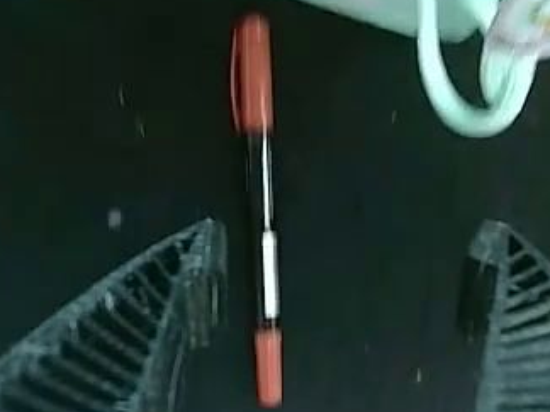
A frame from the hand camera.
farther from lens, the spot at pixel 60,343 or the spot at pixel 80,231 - The spot at pixel 80,231
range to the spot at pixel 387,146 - 286 millimetres
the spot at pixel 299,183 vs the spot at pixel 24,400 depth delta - 193 millimetres
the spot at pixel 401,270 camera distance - 288 millimetres
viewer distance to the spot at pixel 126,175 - 286 millimetres
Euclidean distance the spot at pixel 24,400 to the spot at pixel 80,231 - 200 millimetres
